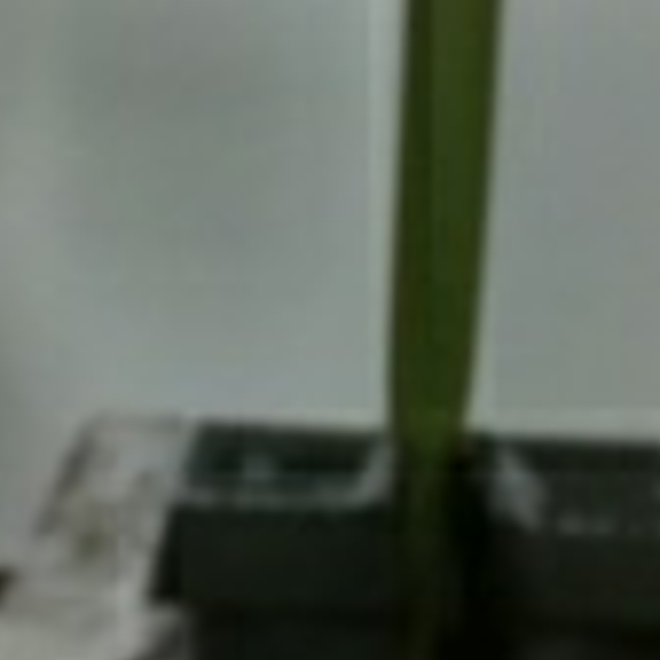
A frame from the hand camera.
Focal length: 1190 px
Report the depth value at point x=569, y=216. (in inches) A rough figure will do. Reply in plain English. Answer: Approximately 10 in.
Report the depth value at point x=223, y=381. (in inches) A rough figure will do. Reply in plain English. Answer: Approximately 11 in.
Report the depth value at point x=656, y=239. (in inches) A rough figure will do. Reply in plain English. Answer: Approximately 10 in.
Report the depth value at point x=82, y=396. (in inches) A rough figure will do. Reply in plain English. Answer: Approximately 11 in.
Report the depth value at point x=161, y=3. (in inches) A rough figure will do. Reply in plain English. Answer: Approximately 10 in.
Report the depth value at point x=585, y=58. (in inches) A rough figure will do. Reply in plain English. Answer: Approximately 10 in.
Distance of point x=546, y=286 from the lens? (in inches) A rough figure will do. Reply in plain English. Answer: Somewhere near 11 in.
